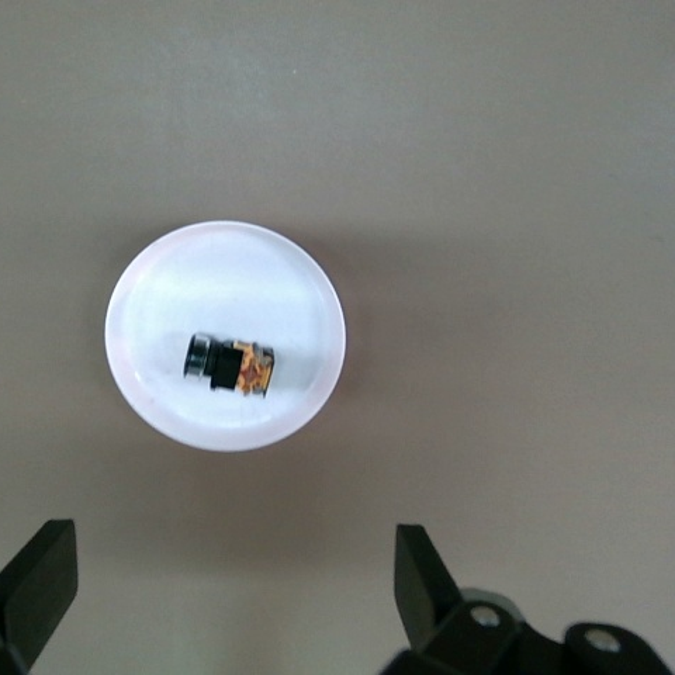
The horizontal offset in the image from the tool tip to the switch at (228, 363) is 0.023 m to the left.
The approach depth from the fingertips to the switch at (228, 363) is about 0.254 m.
